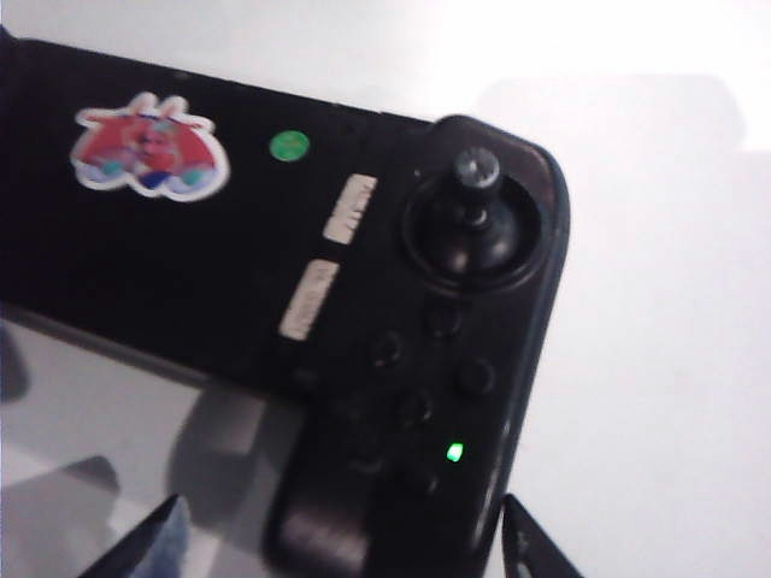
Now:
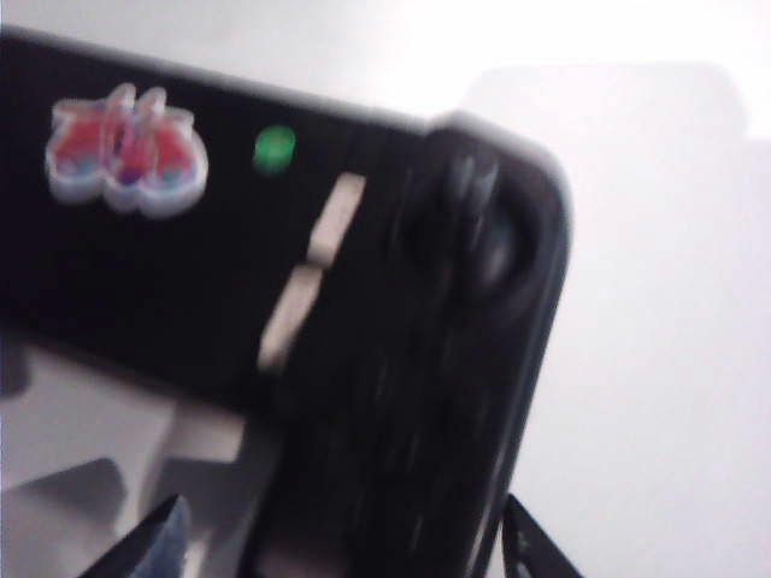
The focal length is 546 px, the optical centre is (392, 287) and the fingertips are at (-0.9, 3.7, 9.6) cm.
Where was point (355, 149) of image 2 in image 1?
[365, 152]
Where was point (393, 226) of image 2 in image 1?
[402, 222]
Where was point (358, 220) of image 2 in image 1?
[369, 218]
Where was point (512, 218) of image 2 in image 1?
[515, 210]
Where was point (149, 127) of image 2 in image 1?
[170, 134]
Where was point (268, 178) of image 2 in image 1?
[283, 177]
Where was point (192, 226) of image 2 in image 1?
[211, 219]
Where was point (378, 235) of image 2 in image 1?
[389, 229]
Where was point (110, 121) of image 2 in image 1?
[132, 129]
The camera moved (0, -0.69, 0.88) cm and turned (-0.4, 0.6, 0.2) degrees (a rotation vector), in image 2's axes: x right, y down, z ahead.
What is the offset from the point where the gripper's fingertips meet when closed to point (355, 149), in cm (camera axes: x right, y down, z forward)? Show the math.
Match in image 1: (365, 152)
Lens distortion: small
Corrected for the turn = (365, 152) rotated by (0.4, -0.6, -0.2) degrees = (359, 148)
Disparity in x = 359 - 355 = 4 px, too small to triangulate
Depth by eye ≈ 12.5 cm
Right of the camera = (x - centre x) * depth / focal length = (355 - 392) * 12.5 / 546 = -0.8 cm
Down from the camera = (y - centre y) * depth / focal length = (149 - 287) * 12.5 / 546 = -3.2 cm
From the fingertips = (right, down, depth) - fingertips = (-0.8, -3.2, 12.5) - (-0.9, 3.7, 9.6) = (0.1, -6.9, 2.9) cm
Between the fingers? no
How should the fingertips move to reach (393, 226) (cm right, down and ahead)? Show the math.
Match in image 1: (402, 222)
Lens distortion: small
Corrected for the turn = (402, 222) rotated by (0.4, -0.6, -0.2) degrees = (396, 218)
Disparity in y = 218 - 226 = -8 px, too small to triangulate
Depth by eye ≈ 11.1 cm
Right of the camera = (x - centre x) * depth / focal length = (393 - 392) * 11.1 / 546 = 0.0 cm
Down from the camera = (y - centre y) * depth / focal length = (226 - 287) * 11.1 / 546 = -1.2 cm
From the fingertips = (right, down, depth) - fingertips = (0.0, -1.2, 11.1) - (-0.9, 3.7, 9.6) = (0.9, -4.9, 1.5) cm
Between the fingers? no
